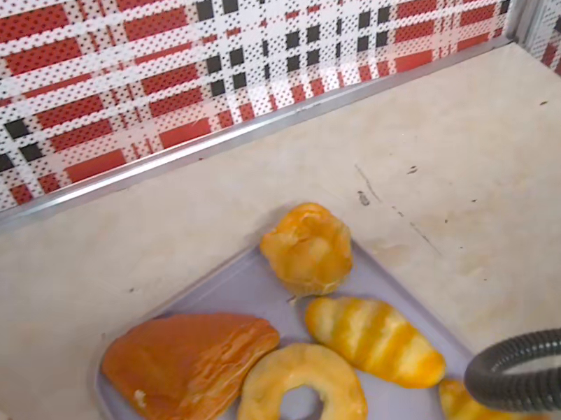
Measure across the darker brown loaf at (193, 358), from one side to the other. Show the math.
Actual size ≈ 9.5 cm
Edges: (152, 319), (236, 399)
Apparent size = √((236 − 152)² + (399 − 319)²) = 116 px
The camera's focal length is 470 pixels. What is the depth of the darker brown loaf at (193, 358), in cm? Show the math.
Distance = focal length × actual size / apparent size = 470 × 9.5 / 116 = 38.5 cm
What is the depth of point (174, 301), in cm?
44.5
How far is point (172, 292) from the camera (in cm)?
46.5
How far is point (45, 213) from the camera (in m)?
0.523
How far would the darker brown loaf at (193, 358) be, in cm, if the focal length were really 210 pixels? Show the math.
Distance = focal length × actual size / apparent size = 210 × 9.5 / 116 = 17.2 cm
